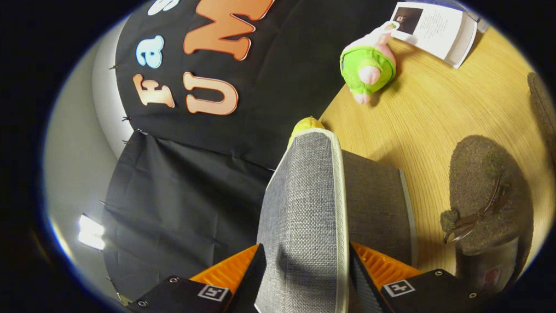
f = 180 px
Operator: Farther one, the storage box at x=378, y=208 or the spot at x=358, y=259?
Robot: the storage box at x=378, y=208
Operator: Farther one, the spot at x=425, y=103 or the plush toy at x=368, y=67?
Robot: the plush toy at x=368, y=67
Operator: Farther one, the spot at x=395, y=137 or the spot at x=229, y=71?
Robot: the spot at x=229, y=71
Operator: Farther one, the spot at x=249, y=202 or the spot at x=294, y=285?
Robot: the spot at x=249, y=202
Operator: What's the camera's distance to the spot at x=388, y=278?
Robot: around 0.063 metres
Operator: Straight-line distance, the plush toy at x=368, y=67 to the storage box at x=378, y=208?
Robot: around 0.269 metres
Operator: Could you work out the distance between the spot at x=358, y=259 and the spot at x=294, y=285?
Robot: around 0.051 metres
